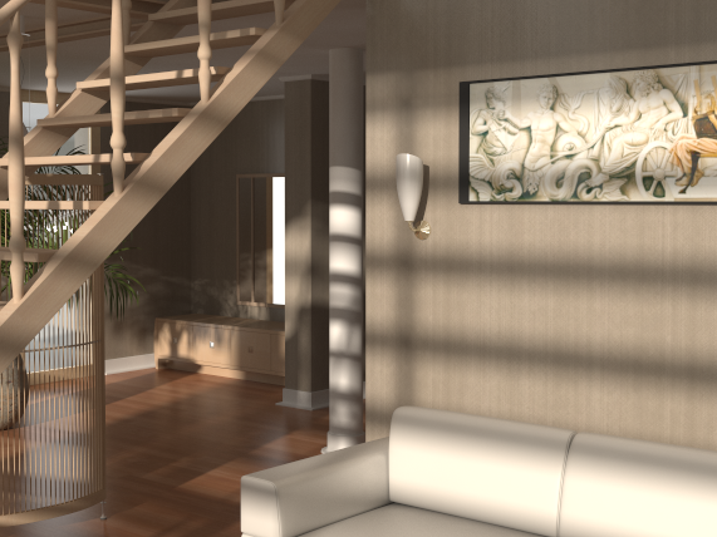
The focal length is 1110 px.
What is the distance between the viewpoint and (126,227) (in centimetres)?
377

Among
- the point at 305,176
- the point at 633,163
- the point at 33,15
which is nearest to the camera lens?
the point at 633,163

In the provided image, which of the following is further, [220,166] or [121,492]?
[220,166]

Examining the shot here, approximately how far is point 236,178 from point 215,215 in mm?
438

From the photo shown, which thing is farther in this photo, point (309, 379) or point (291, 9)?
point (309, 379)

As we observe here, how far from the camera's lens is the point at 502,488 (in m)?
3.93

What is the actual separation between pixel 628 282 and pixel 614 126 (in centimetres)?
57

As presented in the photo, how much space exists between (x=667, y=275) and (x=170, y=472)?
3201 mm

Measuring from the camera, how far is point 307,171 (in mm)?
7977

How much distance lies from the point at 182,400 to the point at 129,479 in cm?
234

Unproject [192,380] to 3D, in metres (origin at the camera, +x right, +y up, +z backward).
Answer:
(-1.38, -0.94, -9.22)

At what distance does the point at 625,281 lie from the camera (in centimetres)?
415

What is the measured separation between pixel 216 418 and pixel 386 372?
10.2 ft

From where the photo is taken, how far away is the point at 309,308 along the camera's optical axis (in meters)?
8.03

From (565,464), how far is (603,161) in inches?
44.1

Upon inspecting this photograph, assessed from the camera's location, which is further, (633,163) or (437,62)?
(437,62)

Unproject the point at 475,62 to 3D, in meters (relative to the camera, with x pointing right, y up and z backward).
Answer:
(0.46, 0.82, -4.48)

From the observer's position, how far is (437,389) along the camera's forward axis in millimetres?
4669

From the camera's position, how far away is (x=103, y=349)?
5.19 meters

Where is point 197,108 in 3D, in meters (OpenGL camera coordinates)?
(-0.59, 0.59, -4.07)

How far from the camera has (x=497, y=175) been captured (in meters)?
4.43

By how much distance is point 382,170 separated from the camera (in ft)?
15.7

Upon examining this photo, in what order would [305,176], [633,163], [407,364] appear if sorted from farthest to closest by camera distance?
[305,176] → [407,364] → [633,163]
